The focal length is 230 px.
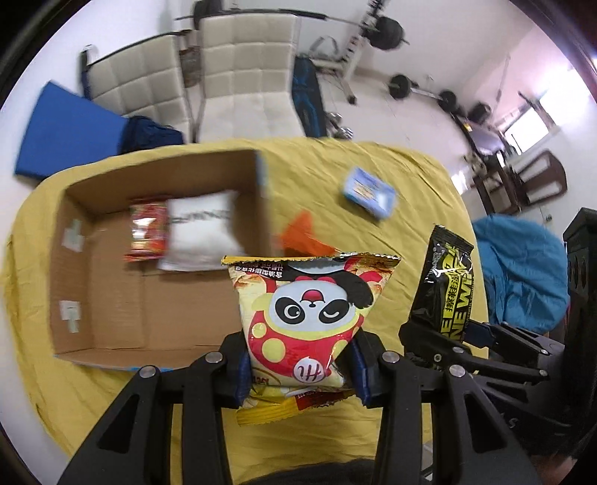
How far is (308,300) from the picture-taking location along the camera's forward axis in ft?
0.297

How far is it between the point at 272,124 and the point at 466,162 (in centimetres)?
203.2

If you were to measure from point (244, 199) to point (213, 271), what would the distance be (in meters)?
0.121

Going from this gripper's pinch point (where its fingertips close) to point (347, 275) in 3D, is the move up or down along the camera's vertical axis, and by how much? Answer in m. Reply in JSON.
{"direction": "up", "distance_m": 0.025}

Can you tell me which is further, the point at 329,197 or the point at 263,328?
the point at 329,197

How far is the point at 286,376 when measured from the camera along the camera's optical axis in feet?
0.257

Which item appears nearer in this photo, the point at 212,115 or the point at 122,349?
the point at 122,349

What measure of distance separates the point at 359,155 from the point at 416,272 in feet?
0.849

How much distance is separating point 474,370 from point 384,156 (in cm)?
46.8

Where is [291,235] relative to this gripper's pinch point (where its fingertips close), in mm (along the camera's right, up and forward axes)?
(-11, 61, 206)

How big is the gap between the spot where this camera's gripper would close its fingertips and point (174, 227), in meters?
0.223

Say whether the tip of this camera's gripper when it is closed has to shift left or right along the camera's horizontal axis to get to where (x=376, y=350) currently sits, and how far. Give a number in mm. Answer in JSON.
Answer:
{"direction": "right", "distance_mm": 30}

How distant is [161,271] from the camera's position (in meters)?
0.299

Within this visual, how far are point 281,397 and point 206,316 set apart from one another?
9.92 inches

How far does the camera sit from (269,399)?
81 millimetres

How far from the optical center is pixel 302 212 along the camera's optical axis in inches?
14.53

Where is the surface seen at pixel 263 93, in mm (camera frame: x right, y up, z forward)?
(-161, 722, 840)

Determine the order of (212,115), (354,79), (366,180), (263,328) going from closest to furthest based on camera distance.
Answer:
(263,328)
(366,180)
(212,115)
(354,79)

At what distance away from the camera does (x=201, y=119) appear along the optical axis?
748 mm

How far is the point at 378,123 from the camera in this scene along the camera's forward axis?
153.0 cm

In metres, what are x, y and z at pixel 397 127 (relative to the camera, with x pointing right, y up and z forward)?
(0.819, 1.055, 1.577)

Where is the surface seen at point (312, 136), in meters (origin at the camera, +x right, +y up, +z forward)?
(0.071, 0.676, 1.207)

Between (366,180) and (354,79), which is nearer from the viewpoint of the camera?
(366,180)

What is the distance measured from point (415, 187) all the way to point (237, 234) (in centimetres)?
37.8

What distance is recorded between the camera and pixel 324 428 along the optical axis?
28.7 cm

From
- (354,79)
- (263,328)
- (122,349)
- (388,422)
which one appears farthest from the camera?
(354,79)

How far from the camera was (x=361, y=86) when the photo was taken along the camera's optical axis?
5.440ft
